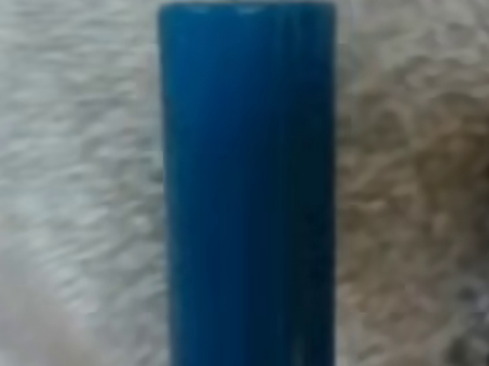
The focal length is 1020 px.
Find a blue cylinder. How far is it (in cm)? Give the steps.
Position in the image: (249, 262)
Opposite edges: (170, 291), (333, 291)
Apparent size = 333 - 170 = 163 px
Real size ≈ 1.4 cm
Distance from the camera = focal length × real size / apparent size = 1020 × 1.4 / 163 = 8.8 cm
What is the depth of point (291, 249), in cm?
8.7
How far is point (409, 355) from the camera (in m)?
0.135
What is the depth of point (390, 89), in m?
0.127
